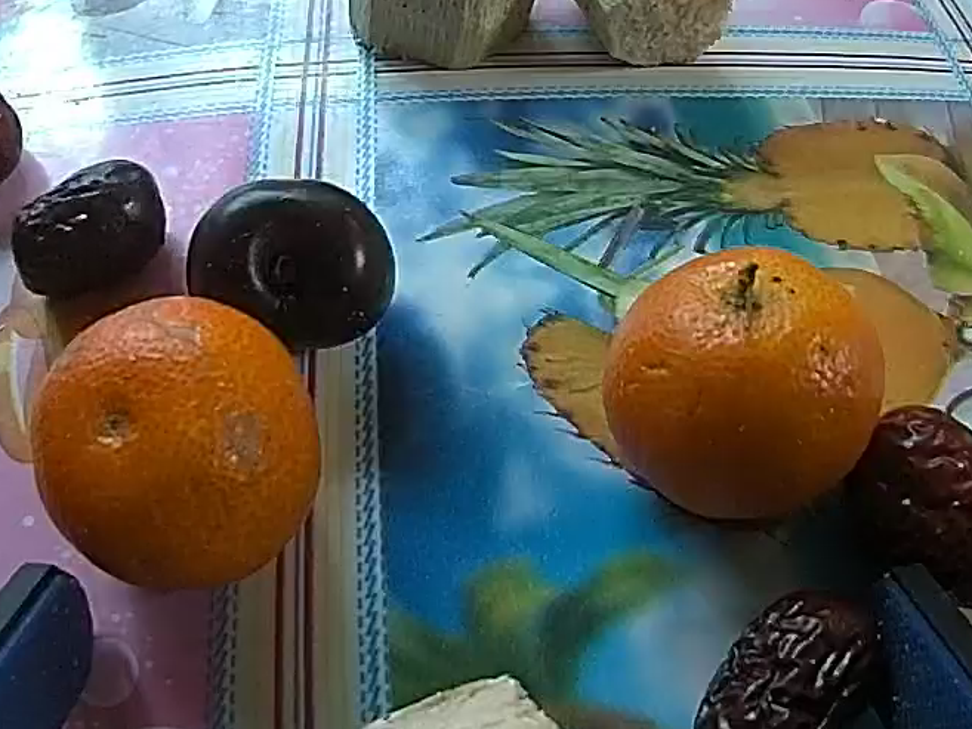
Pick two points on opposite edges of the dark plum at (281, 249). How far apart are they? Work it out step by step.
Real size ≈ 2.8 cm
Opposite edges: (208, 209), (386, 306)
Size in pixels = √((386 - 208)² + (306 - 209)²) = 203 px
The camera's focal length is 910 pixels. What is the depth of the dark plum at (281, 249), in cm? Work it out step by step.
Distance from the camera = focal length × real size / size in pixels = 910 × 2.8 / 203 = 12.6 cm
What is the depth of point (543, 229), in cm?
15.3
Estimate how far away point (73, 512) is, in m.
0.10
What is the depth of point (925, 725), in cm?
8.9
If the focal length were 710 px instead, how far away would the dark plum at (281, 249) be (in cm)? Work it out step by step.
Distance from the camera = focal length × real size / size in pixels = 710 × 2.8 / 203 = 9.8 cm
